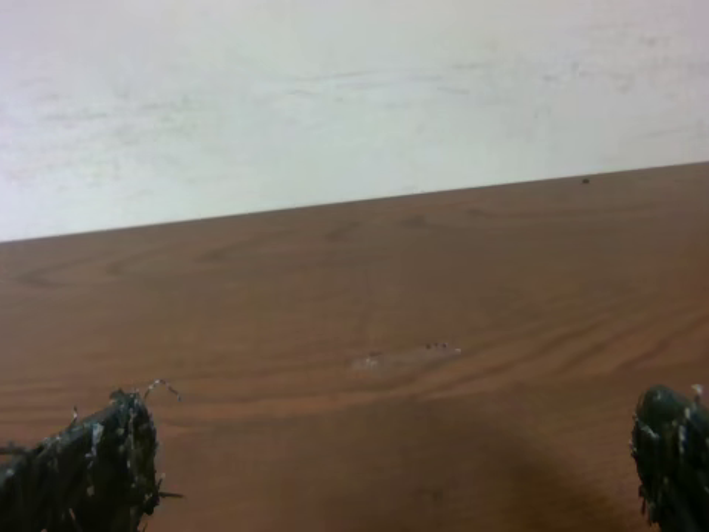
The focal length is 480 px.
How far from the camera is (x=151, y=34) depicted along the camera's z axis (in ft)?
1.654

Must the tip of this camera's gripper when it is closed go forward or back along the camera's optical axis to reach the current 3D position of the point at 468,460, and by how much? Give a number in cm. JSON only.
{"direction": "forward", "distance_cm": 17.7}

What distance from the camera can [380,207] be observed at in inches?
22.69

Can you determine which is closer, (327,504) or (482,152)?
(327,504)

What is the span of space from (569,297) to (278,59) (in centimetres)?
38.3

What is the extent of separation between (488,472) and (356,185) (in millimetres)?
401

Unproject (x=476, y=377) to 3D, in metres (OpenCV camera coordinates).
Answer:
(0.084, 0.076, 0.324)

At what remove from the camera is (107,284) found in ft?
1.634

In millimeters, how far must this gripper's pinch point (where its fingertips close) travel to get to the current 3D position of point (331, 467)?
205

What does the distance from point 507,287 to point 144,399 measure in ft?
0.978

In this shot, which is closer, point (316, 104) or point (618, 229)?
point (618, 229)

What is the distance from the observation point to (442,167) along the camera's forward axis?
587mm

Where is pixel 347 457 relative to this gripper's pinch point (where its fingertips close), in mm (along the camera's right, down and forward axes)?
(-10, 80, 192)

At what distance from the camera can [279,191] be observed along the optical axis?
59.3cm

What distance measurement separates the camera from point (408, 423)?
30.1cm

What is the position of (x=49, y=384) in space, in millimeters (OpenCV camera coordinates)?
(-232, 91, 379)

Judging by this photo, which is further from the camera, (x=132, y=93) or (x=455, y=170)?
(x=455, y=170)

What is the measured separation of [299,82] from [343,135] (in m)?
0.076

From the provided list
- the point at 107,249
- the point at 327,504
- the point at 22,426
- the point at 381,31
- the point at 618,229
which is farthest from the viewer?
the point at 107,249

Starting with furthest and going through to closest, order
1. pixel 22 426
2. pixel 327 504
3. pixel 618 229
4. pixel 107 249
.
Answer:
1. pixel 107 249
2. pixel 618 229
3. pixel 22 426
4. pixel 327 504

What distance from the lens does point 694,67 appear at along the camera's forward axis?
54.3 cm

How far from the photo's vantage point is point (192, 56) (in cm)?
51.5

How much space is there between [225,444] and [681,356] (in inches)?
12.19

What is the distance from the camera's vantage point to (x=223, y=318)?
425mm

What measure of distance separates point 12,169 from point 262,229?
0.291 meters

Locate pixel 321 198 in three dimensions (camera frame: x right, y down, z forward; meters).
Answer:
(-0.040, -0.084, 0.601)

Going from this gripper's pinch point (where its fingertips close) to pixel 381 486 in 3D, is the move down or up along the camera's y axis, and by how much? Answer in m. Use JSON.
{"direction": "down", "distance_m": 0.089}
